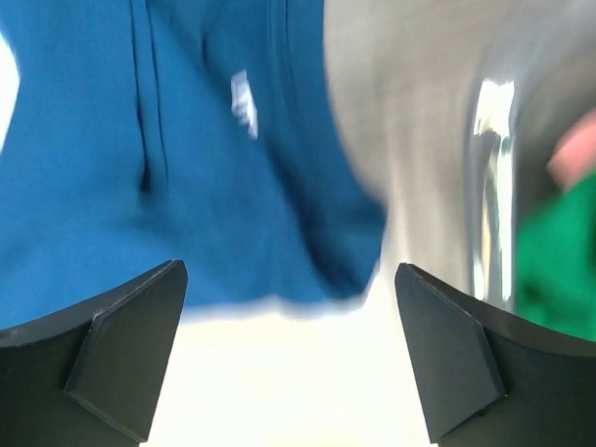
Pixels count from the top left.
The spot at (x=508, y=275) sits 19.2 centimetres from the camera.
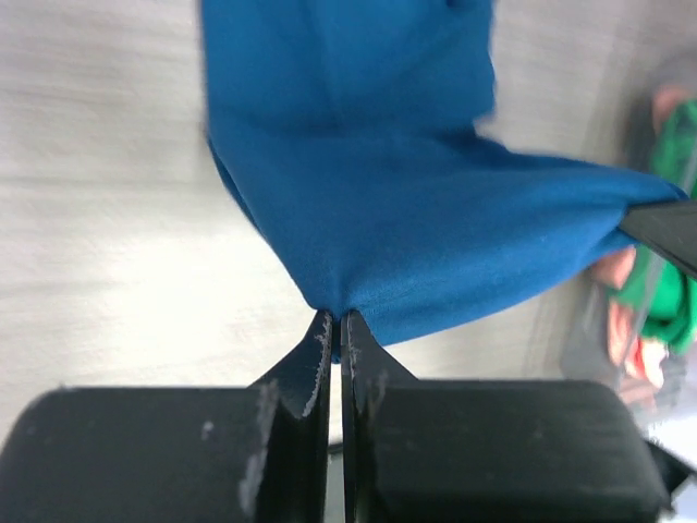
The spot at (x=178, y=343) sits 30.5 centimetres from the camera.
